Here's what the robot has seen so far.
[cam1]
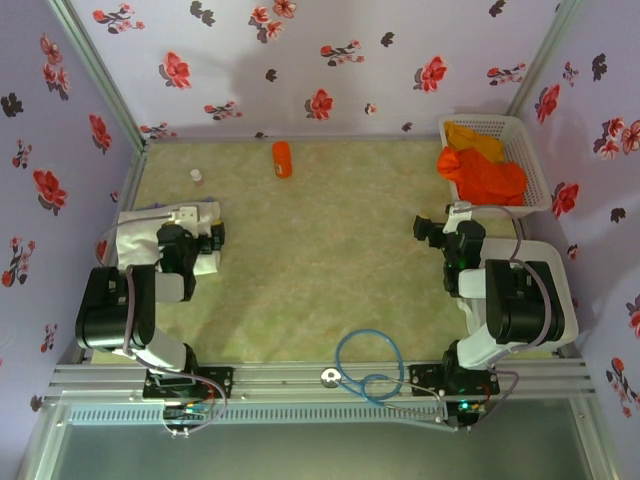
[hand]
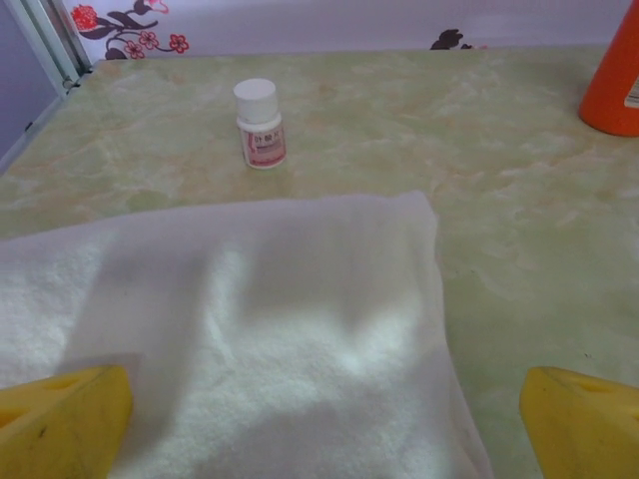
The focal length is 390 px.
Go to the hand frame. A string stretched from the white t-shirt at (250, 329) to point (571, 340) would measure 147 millimetres.
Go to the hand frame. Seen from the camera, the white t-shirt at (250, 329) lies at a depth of 109 millimetres.
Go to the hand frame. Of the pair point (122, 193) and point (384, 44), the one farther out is point (384, 44).
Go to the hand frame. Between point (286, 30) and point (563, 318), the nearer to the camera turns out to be point (563, 318).
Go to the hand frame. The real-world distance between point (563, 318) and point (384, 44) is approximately 336 millimetres.
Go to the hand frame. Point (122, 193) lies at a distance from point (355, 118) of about 174 millimetres.
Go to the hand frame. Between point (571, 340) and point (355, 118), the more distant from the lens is point (355, 118).
